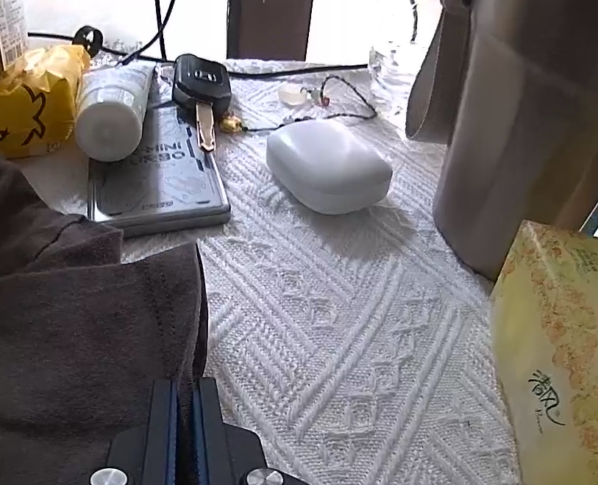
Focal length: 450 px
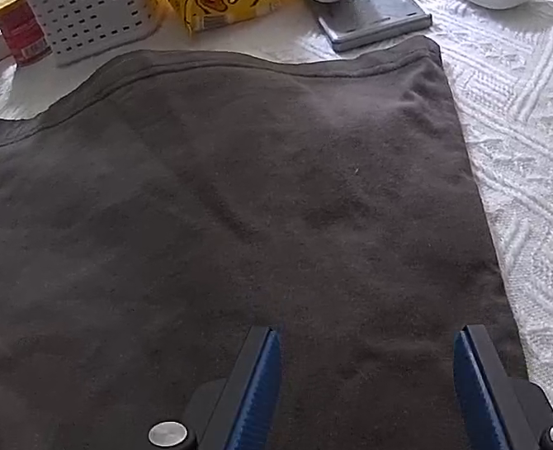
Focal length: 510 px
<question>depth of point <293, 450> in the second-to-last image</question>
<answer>about 13.1 centimeters</answer>
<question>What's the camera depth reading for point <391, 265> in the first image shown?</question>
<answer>about 19.5 centimeters</answer>
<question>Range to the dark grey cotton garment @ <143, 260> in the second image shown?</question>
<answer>about 20.9 centimeters</answer>
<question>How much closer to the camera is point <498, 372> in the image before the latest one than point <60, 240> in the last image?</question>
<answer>7.6 centimeters</answer>
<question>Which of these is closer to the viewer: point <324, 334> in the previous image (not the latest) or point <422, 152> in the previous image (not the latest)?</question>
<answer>point <324, 334> in the previous image (not the latest)</answer>
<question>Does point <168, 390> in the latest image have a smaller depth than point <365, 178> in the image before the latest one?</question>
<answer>yes</answer>
